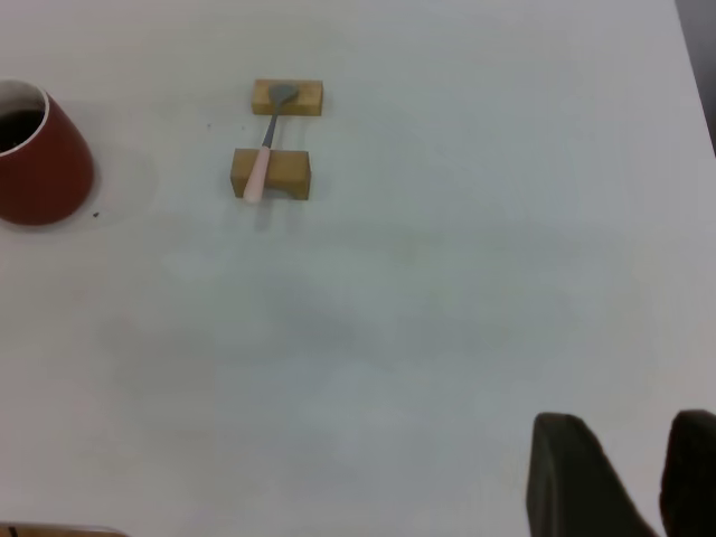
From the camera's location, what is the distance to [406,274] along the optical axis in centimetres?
53.6

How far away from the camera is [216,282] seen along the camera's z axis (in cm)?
53.2

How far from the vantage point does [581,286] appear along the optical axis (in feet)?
1.743

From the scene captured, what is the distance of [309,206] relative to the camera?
566 millimetres

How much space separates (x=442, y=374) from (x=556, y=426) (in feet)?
1.265

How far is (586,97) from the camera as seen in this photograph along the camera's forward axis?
2.050 ft

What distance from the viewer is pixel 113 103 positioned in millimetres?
618

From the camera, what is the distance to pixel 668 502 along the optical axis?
5.01 inches

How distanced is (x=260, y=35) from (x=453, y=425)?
1.364 ft

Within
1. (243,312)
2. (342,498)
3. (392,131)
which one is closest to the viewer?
(342,498)

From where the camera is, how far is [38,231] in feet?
1.814

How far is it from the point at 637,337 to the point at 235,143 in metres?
0.364

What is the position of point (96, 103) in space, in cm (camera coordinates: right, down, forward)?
(-23.0, -15.4, 61.7)

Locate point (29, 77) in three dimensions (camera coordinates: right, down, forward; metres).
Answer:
(-0.297, -0.181, 0.632)

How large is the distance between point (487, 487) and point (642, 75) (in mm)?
415

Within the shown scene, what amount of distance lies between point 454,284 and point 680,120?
0.270 metres

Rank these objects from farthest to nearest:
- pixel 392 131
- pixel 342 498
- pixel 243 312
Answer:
pixel 392 131 > pixel 243 312 > pixel 342 498

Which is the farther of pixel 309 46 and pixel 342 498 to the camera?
pixel 309 46

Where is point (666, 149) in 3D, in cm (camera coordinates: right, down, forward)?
(27.3, -10.9, 59.7)

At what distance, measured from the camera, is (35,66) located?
63.9 cm

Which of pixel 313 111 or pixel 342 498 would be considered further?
pixel 313 111

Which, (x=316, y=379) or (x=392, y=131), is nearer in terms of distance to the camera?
(x=316, y=379)

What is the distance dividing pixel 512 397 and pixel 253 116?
0.331 metres
